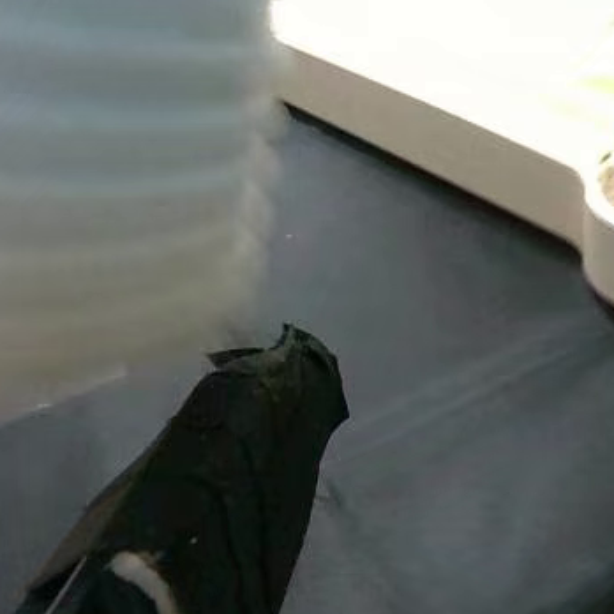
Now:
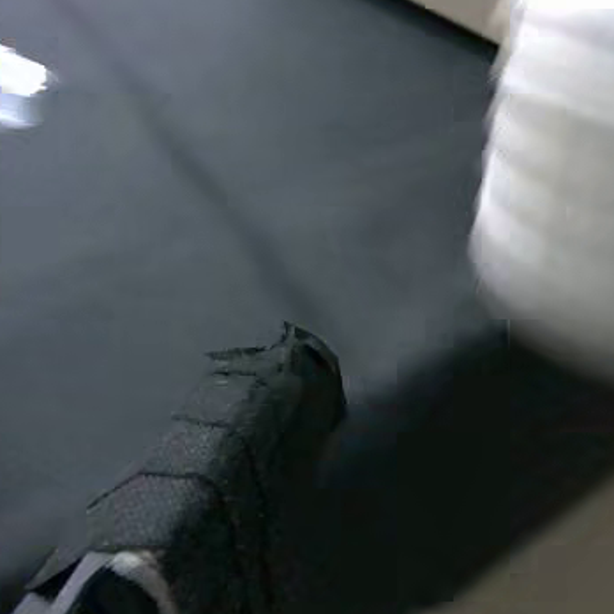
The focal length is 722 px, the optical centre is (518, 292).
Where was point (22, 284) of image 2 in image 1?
hidden
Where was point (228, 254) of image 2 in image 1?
hidden
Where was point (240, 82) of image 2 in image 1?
[332, 285]
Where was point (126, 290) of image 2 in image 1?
hidden
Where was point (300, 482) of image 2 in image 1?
on the gripper
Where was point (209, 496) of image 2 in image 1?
on the gripper
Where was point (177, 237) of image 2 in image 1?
hidden
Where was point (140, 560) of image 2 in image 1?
on the gripper
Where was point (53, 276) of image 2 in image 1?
hidden
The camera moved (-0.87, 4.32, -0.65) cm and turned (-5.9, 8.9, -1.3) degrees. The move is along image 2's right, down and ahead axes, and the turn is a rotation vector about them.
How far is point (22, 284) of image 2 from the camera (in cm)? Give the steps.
Match in image 1: hidden, so can't triangulate
Estimated depth ~ 17.3 cm
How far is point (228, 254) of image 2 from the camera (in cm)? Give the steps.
Match in image 1: hidden, so can't triangulate
Estimated depth ~ 19.0 cm
